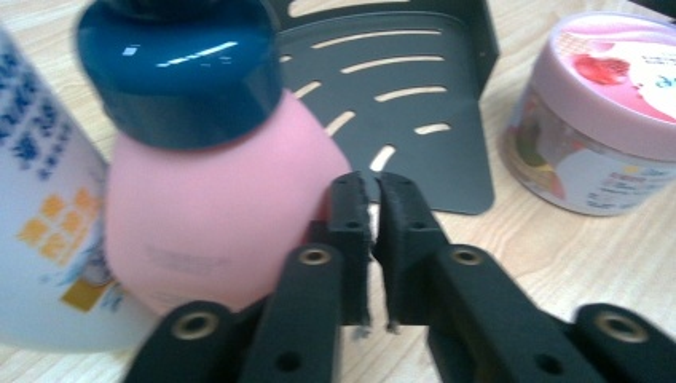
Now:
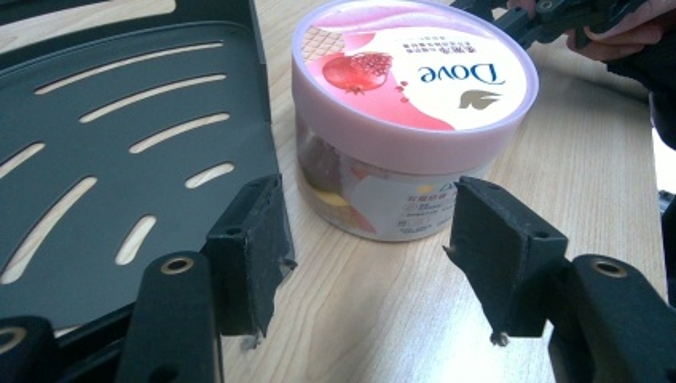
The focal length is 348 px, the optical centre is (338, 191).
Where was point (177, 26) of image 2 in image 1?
[406, 13]
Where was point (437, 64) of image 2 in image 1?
[670, 75]
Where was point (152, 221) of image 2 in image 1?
[391, 149]
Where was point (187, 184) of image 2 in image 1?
[416, 130]
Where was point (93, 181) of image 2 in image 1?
[352, 113]
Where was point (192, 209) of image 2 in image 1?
[419, 149]
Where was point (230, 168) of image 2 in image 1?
[446, 127]
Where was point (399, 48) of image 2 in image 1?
[637, 58]
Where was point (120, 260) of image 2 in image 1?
[372, 167]
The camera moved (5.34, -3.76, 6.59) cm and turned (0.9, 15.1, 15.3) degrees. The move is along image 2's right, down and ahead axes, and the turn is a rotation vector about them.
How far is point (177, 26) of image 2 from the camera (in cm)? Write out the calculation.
In image 1: (406, 13)
Lens distortion: small
With the camera's turn undone = (406, 13) rotated by (-0.9, -15.1, -15.3) degrees = (266, 20)
Disparity in x = 266 - 177 = 89 px
Pixels from centre = 266 - 338 = -72 px
Depth = (focal length * move right - pixels from centre * move ahead) / disparity = (348 * 5.34 - (-72) * 6.59) / 89 = (1858.32 - (-474.48)) / 89 = 2332.8 / 89 = 26.2 cm
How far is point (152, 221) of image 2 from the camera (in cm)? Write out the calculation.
In image 1: (391, 149)
Lens distortion: small
With the camera's turn undone = (391, 149) rotated by (-0.9, -15.1, -15.3) degrees = (288, 154)
Disparity in x = 288 - 152 = 136 px
Pixels from centre = 288 - 338 = -50 px
Depth = (focal length * move right - pixels from centre * move ahead) / disparity = (348 * 5.34 - (-50) * 6.59) / 136 = (1858.32 - (-329.5)) / 136 = 2187.82 / 136 = 16.1 cm
